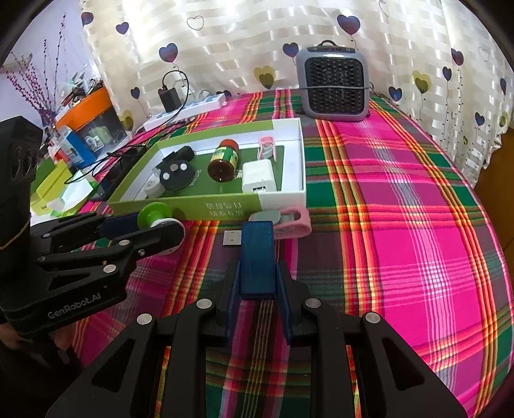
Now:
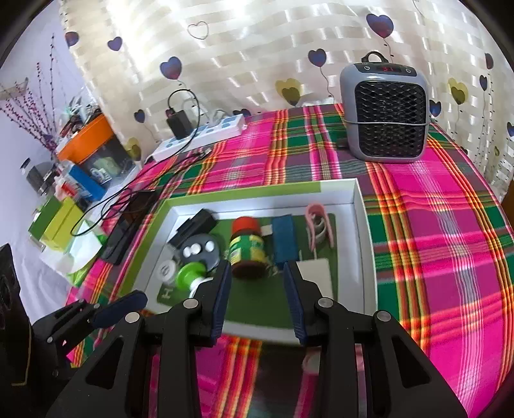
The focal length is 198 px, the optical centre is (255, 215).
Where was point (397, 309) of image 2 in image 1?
[333, 197]
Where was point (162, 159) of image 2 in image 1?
[151, 129]
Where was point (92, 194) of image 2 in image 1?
[84, 160]
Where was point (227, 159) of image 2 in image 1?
[207, 122]
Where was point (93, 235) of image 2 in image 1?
[86, 181]
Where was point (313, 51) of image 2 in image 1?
[287, 44]
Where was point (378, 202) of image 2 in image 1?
[321, 140]
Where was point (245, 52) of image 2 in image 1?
[231, 43]
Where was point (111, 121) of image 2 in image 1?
[111, 93]
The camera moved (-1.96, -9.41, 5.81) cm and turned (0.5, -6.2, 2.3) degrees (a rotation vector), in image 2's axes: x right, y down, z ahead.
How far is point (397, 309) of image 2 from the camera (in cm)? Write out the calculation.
Same point in image 1: (333, 197)
Lens distortion: too large to triangulate
Estimated depth ≈ 11.5 cm
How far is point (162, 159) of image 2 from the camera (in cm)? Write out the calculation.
Same point in image 1: (151, 129)
Lens distortion: too large to triangulate
Estimated depth ≈ 46.1 cm
